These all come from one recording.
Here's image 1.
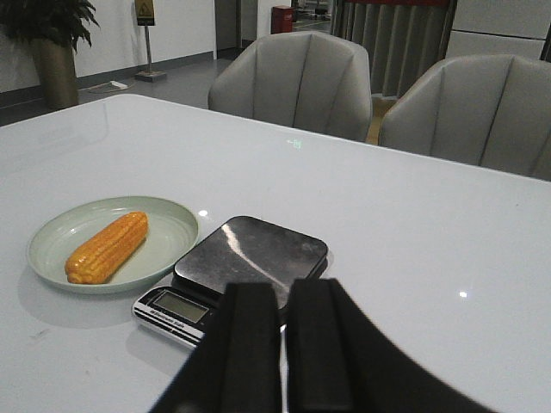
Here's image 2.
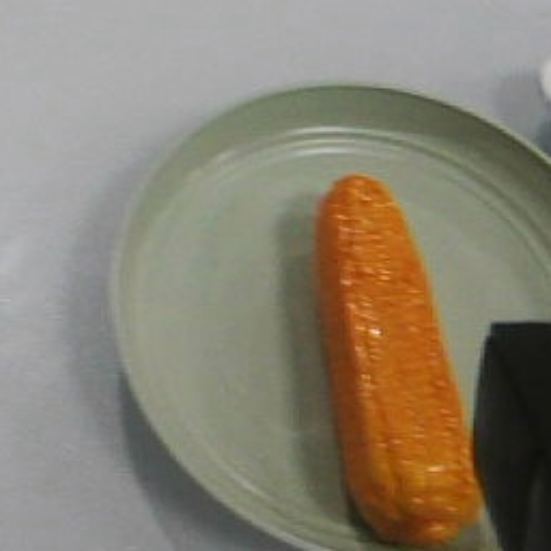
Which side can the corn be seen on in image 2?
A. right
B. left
A. right
